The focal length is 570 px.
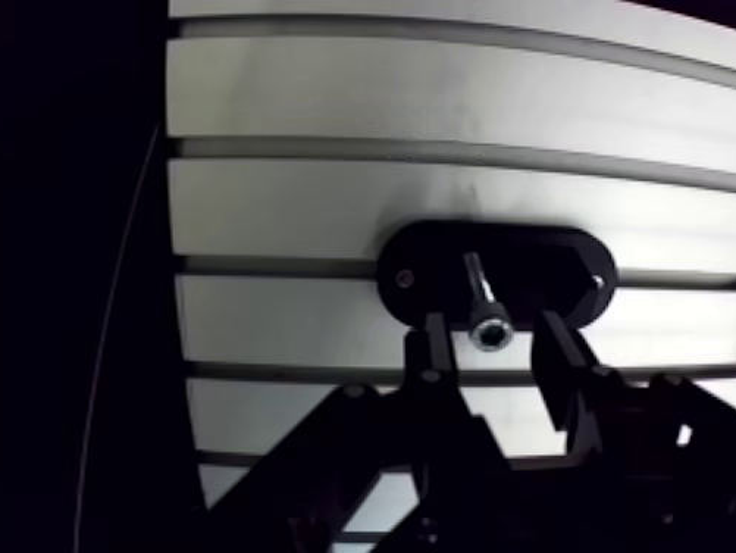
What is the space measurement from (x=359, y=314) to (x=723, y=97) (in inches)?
7.76

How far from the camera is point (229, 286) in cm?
23.8

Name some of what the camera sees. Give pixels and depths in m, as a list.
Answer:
- black oval holder (569, 271): 0.226 m

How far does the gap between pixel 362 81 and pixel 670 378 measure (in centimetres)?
15.6

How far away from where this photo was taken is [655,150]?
22.1 cm

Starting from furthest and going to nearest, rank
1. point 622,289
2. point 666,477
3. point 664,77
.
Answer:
point 622,289 > point 664,77 > point 666,477

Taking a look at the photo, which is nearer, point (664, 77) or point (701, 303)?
point (664, 77)

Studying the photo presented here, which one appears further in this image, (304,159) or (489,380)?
(489,380)

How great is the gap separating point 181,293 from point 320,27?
0.128m

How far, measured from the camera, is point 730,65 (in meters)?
0.209

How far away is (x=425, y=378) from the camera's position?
0.443 feet

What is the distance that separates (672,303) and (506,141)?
0.116 meters

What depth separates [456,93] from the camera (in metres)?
0.215

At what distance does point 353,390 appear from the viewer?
130 mm

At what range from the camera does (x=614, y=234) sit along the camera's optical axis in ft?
0.767

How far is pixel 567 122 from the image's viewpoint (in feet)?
0.717

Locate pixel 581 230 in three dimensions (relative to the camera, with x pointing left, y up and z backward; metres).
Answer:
(-0.091, 0.020, -0.229)

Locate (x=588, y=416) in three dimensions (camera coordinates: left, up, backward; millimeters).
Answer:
(-50, -32, -118)
